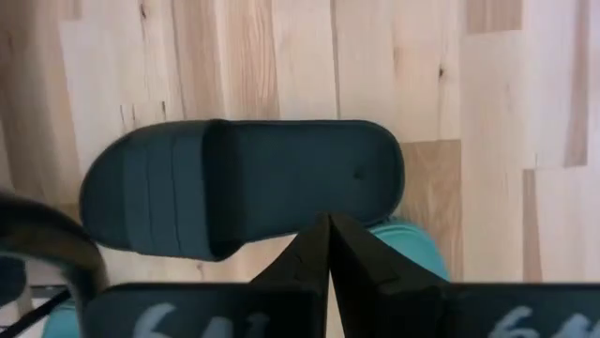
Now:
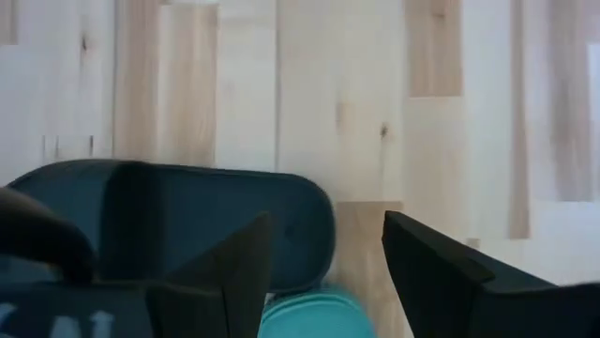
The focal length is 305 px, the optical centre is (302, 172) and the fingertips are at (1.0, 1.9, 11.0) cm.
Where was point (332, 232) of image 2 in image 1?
[401, 170]
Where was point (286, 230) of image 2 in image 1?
[356, 173]
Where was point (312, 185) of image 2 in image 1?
[380, 128]
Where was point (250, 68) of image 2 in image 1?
[306, 19]
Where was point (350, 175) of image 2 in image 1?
[409, 116]
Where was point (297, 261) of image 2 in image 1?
[369, 197]
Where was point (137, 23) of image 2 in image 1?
out of view
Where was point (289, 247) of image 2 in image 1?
[360, 185]
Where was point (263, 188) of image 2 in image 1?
[331, 134]
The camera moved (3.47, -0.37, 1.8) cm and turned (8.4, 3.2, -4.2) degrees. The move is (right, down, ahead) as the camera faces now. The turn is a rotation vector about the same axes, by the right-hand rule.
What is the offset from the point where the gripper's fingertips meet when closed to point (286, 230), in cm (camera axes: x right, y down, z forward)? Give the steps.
In image 1: (356, 173)
Lens distortion: small
Without the rotation = (356, 173) rotated by (-8.4, -3.2, 4.2) degrees = (337, 221)
Disparity in x = 337 - 286 = 51 px
Pixels from centre = 337 - 302 = 35 px
Depth = (focal length × move right - pixels from centre × move ahead) / disparity = (305 × 3.47 - 35 × 1.8) / 51 = (1058.35 - 63) / 51 = 995.35 / 51 = 19.5 cm
Right of the camera = (x - centre x) × depth / focal length = (286 - 302) × 19.5 / 305 = -1.0 cm
Down from the camera = (y - centre y) × depth / focal length = (230 - 172) × 19.5 / 305 = 3.7 cm
From the fingertips = (right, down, depth) - fingertips = (-1.0, 3.7, 19.5) - (1.0, 1.9, 11.0) = (-2.0, 1.8, 8.5) cm
If I closed now, would that point be between the fingertips? no
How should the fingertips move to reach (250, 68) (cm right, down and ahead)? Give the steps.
In image 1: (306, 19)
Lens distortion: small
Without the rotation = (306, 19) rotated by (-8.4, -3.2, 4.2) degrees = (298, 72)
Disparity in x = 298 - 250 = 48 px
Pixels from centre = 298 - 302 = -4 px
Depth = (focal length × move right - pixels from centre × move ahead) / disparity = (305 × 3.47 - (-4) × 1.8) / 48 = (1058.35 - (-7.2)) / 48 = 1065.55 / 48 = 22.2 cm
Right of the camera = (x - centre x) × depth / focal length = (250 - 302) × 22.2 / 305 = -3.8 cm
Down from the camera = (y - centre y) × depth / focal length = (68 - 172) × 22.2 / 305 = -7.6 cm
From the fingertips = (right, down, depth) - fingertips = (-3.8, -7.6, 22.2) - (1.0, 1.9, 11.0) = (-4.8, -9.5, 11.2) cm
If I closed now, would that point be between the fingertips? no
